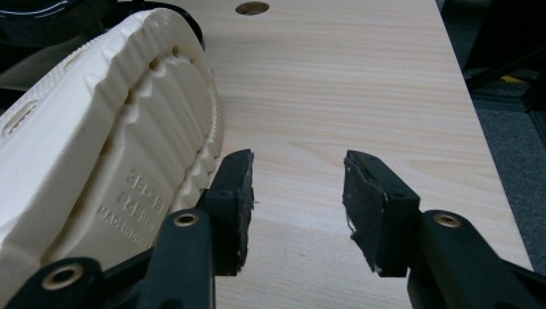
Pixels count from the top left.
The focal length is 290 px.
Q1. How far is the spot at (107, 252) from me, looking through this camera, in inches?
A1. Maybe 3.8 in.

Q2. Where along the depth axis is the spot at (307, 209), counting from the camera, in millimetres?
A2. Close to 189 mm.

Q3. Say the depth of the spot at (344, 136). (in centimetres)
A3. Approximately 23.1 cm.

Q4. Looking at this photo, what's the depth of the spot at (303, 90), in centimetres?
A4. Looks like 27.5 cm.

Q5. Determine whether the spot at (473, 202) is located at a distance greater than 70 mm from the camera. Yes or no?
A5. Yes

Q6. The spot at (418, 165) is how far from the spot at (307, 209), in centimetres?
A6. About 8.9 cm, straight-line.

